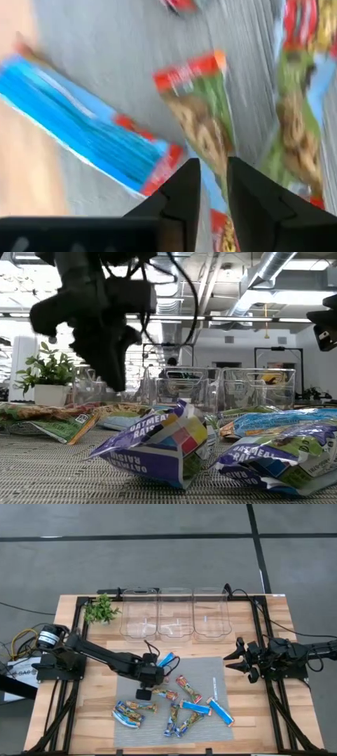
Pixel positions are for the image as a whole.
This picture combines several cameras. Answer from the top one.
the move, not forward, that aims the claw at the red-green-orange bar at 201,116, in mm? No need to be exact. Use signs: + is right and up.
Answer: -5, 11
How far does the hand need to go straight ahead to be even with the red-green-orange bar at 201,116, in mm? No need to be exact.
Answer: 41
